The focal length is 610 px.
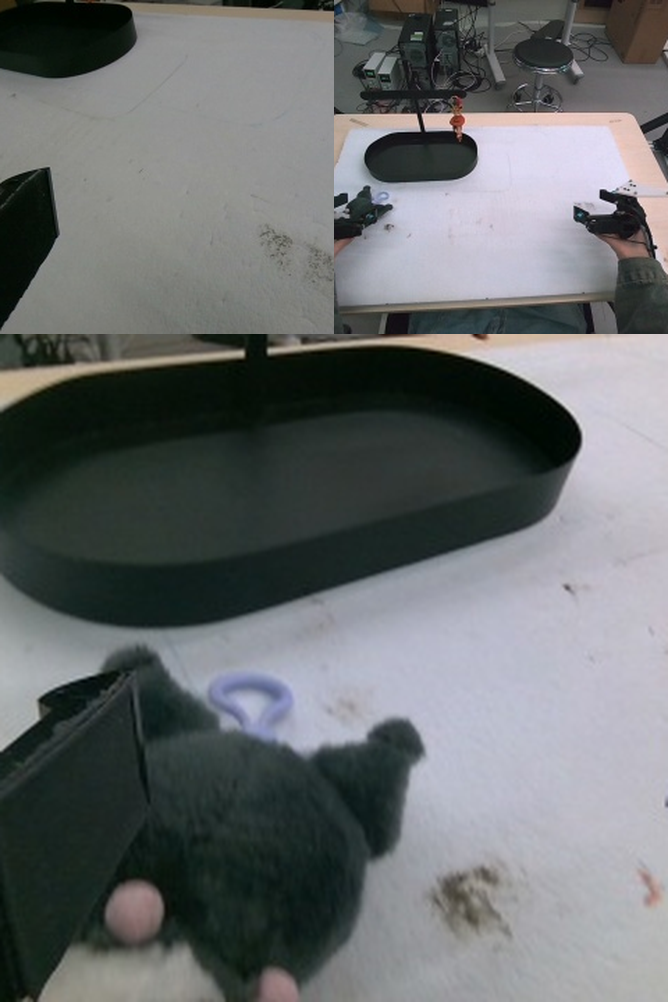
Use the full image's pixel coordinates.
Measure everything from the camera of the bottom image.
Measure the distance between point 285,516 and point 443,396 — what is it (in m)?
0.164

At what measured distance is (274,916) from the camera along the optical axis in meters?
0.115

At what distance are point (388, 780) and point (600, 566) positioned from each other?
0.190 metres

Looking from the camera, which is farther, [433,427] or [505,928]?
[433,427]

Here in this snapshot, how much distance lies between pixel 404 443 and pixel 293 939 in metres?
0.293

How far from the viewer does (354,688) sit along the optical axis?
218 mm

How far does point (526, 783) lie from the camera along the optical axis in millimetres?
197

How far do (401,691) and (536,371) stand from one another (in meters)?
0.347

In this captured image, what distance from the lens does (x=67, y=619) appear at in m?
0.227

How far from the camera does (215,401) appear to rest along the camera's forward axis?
328mm

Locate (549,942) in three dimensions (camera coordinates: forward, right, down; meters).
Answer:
(0.163, 0.059, 0.075)

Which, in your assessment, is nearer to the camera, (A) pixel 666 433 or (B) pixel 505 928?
(B) pixel 505 928

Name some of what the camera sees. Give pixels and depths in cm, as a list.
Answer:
- fuzzy grey plush [245, 847]: 11.8 cm

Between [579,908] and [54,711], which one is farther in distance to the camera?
[579,908]

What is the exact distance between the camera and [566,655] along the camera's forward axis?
0.792 feet

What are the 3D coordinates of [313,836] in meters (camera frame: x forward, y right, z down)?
(0.126, -0.004, 0.035)

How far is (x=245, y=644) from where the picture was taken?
0.745 ft

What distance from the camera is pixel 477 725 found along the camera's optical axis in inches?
8.35
